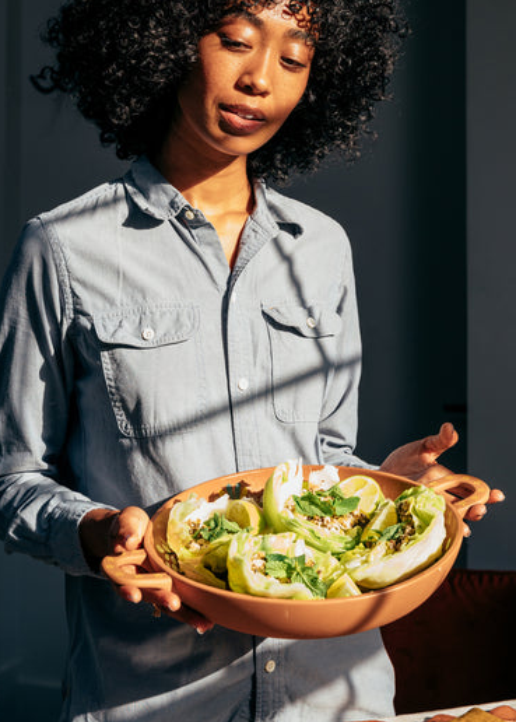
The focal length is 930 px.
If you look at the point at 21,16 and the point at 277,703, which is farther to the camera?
the point at 21,16

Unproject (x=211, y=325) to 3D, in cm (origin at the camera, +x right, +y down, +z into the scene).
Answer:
(-6, -5, 129)

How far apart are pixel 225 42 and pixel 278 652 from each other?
2.68 feet

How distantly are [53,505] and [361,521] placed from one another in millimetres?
373

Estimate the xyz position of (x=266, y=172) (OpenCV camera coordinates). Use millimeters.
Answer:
(14, -317, 1562)

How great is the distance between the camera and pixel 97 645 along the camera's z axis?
48.6 inches

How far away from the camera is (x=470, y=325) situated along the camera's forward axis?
2.54m

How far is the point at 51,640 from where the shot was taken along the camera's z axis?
3.15m

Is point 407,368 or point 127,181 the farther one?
point 407,368

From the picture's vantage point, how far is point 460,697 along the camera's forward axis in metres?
2.18

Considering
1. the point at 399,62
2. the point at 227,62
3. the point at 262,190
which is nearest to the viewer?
the point at 227,62

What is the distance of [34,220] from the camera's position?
4.03ft

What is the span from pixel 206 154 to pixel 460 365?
5.50 feet

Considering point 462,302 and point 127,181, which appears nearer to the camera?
point 127,181

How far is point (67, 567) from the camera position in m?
1.12

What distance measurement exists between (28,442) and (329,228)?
0.59 m

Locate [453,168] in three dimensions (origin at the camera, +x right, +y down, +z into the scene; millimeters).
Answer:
(589, -578, 2791)

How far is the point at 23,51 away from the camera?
3.08 meters

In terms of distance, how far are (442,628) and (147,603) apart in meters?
1.20

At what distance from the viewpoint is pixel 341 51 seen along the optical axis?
1473mm

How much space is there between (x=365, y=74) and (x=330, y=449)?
0.63 m

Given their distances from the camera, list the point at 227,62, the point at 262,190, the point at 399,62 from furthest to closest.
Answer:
the point at 399,62, the point at 262,190, the point at 227,62

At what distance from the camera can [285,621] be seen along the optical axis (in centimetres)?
89
